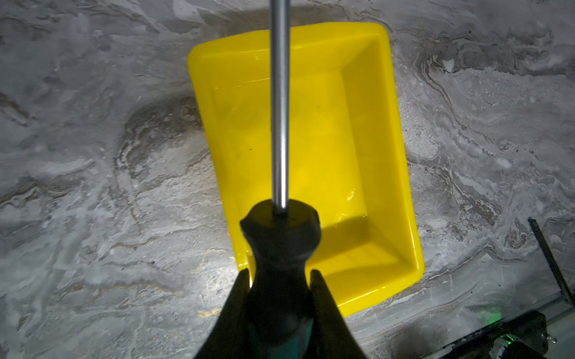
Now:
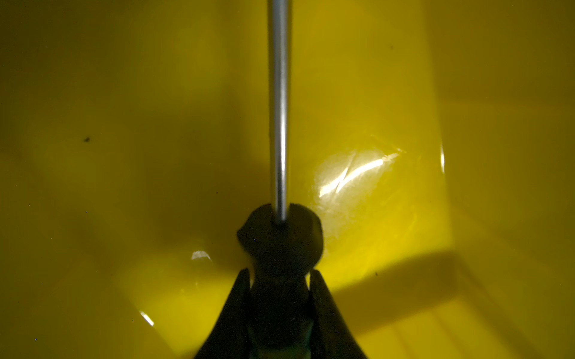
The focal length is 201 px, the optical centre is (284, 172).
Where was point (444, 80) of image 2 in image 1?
[360, 157]
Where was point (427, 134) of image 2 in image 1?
[357, 173]
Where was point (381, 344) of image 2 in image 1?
[342, 261]
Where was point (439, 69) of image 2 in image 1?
[358, 154]
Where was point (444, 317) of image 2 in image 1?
[366, 249]
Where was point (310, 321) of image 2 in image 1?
on the gripper
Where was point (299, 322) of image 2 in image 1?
on the gripper
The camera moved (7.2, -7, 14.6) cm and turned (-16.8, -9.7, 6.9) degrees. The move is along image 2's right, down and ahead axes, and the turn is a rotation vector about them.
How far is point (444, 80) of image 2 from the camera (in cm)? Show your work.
In image 1: (360, 157)
Lens distortion: small, but non-square pixels can throw off triangulation
Estimated depth ≈ 7.4 cm
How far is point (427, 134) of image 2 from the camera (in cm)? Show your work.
In image 1: (357, 173)
Lens distortion: small
Without the rotation = (357, 173) rotated by (16.8, 9.7, -6.9) degrees = (399, 97)
Shift in y = 97 − 134 = -37 px
Pixels from centre = 97 − 172 = -75 px
Depth = (focal length × move down − pixels from centre × move ahead) ÷ shift = (201 × (-7) − (-75) × 14.6) ÷ (-37) = (-1407 − (-1095)) ÷ (-37) = -312 ÷ (-37) = 8.4 cm
